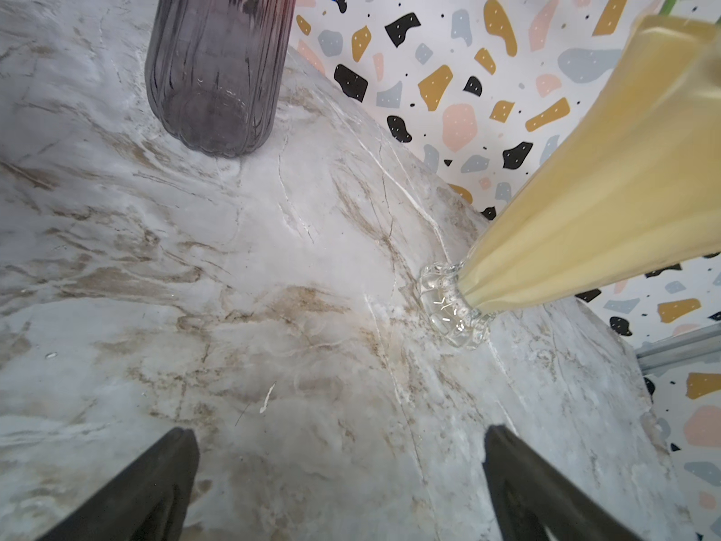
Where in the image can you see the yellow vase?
(616, 187)
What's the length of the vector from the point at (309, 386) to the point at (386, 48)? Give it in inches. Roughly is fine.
It comes to 17 inches.
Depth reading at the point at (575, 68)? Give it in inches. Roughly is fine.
Roughly 15 inches from the viewpoint.
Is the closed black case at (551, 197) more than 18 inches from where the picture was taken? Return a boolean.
This photo doesn't show any closed black case.
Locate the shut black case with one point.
I don't see the shut black case anywhere in the frame.
